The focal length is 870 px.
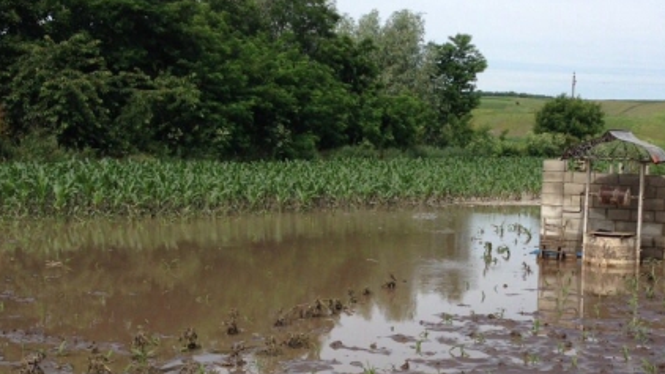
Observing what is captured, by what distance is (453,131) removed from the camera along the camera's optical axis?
181 ft

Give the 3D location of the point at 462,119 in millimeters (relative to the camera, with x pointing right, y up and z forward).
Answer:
(8891, 4627, 59075)

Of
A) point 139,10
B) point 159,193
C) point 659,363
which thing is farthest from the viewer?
point 139,10

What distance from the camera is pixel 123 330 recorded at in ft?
30.1

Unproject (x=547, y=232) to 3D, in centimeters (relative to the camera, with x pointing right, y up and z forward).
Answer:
(384, -81, 1524)

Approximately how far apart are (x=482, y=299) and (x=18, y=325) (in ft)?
18.4

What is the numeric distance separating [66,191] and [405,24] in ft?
141

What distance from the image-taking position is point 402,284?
40.2 ft

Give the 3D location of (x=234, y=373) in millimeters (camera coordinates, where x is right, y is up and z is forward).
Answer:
(-844, -1602, 7488)

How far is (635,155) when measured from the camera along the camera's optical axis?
13.7m

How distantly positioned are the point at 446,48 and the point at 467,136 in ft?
27.4

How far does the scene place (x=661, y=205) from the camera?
46.7 ft

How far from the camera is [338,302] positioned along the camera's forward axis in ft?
34.4

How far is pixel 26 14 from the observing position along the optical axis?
31508 mm

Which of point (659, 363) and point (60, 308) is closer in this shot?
point (659, 363)

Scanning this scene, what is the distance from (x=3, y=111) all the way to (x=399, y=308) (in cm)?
2151

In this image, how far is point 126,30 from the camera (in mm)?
32699

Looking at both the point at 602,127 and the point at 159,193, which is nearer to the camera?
the point at 159,193

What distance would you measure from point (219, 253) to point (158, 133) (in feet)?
62.7

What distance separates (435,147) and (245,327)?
42.1m

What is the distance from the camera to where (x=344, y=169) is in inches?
1105

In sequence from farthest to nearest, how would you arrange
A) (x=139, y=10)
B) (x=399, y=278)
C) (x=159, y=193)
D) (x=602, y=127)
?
(x=602, y=127), (x=139, y=10), (x=159, y=193), (x=399, y=278)

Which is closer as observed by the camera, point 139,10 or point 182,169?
point 182,169
